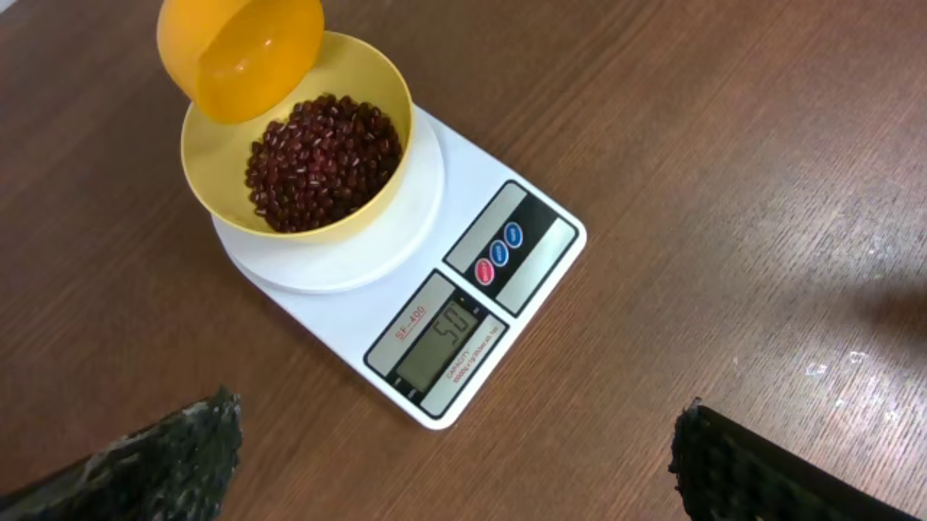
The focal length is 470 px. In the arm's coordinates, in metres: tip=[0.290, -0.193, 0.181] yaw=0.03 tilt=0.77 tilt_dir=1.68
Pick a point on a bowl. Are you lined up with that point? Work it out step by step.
Bowl: pixel (352, 71)
Spot straight below the gripper: (485, 417)
Gap right in the picture ≈ -0.071 m
Gap up in the picture ≈ 0.186 m
Picture right, in the arm's axes = (cos(yaw), sin(yaw)) = (cos(0.03), sin(0.03)) = (1.000, 0.030)
Picture up, in the arm's axes = (-sin(yaw), cos(yaw)) = (-0.030, 1.000)
Move = gap right × picture right + gap up × picture up = -0.071 × (1.000, 0.030) + 0.186 × (-0.030, 1.000) = (-0.077, 0.184) m
New position = tip + move = (0.290, -0.193) + (-0.077, 0.184) = (0.213, -0.009) m
Distance to move = √((-0.077)² + 0.184²) = 0.199 m
Lined up (within 0.02 m)? 0.199 ≥ 0.02, so no
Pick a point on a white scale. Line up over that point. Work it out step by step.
White scale: pixel (416, 295)
Spot straight below the gripper: (485, 417)
Gap right in the picture ≈ -0.039 m
Gap up in the picture ≈ 0.067 m
Picture right, in the arm's axes = (cos(yaw), sin(yaw)) = (cos(0.03), sin(0.03)) = (1.000, 0.030)
Picture up, in the arm's axes = (-sin(yaw), cos(yaw)) = (-0.030, 1.000)
Move = gap right × picture right + gap up × picture up = -0.039 × (1.000, 0.030) + 0.067 × (-0.030, 1.000) = (-0.041, 0.066) m
New position = tip + move = (0.290, -0.193) + (-0.041, 0.066) = (0.249, -0.127) m
Distance to move = √((-0.041)² + 0.066²) = 0.078 m
Already lined up (within 0.02 m)? 0.078 ≥ 0.02, so no
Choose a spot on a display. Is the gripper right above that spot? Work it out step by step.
Display: pixel (445, 335)
Spot straight below the gripper: (485, 417)
Gap right in the picture ≈ -0.022 m
Gap up in the picture ≈ 0.045 m
Picture right, in the arm's axes = (cos(yaw), sin(yaw)) = (cos(0.03), sin(0.03)) = (1.000, 0.030)
Picture up, in the arm's axes = (-sin(yaw), cos(yaw)) = (-0.030, 1.000)
Move = gap right × picture right + gap up × picture up = -0.022 × (1.000, 0.030) + 0.045 × (-0.030, 1.000) = (-0.023, 0.044) m
New position = tip + move = (0.290, -0.193) + (-0.023, 0.044) = (0.267, -0.149) m
Distance to move = √((-0.023)² + 0.044²) = 0.050 m
Lined up (within 0.02 m)? 0.050 ≥ 0.02, so no
